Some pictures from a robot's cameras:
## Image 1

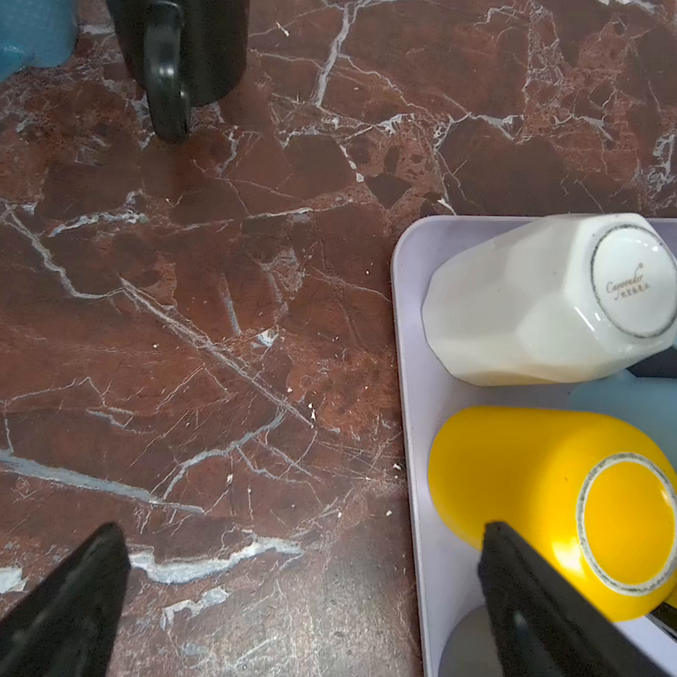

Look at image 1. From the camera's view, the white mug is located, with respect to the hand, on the right.
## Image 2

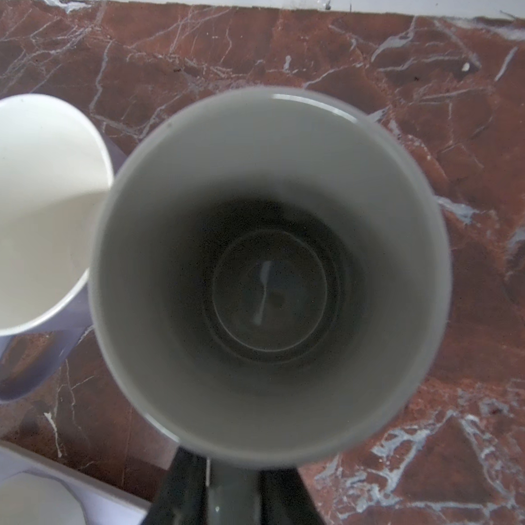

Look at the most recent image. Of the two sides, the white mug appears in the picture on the left.
